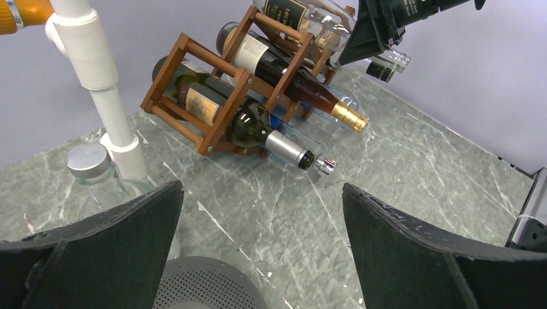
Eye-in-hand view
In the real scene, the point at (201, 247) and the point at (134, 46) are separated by 40.1 cm, point to point.
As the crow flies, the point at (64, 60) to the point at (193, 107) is 25.8 cm.
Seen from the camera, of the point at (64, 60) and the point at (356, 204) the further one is the point at (64, 60).
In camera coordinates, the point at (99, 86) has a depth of 26.1 cm.
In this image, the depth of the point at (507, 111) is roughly 64.9 cm.
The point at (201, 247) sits 44.2 cm from the camera.
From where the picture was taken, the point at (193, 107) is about 41.6 cm away.
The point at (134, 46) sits 53.4 cm from the camera.
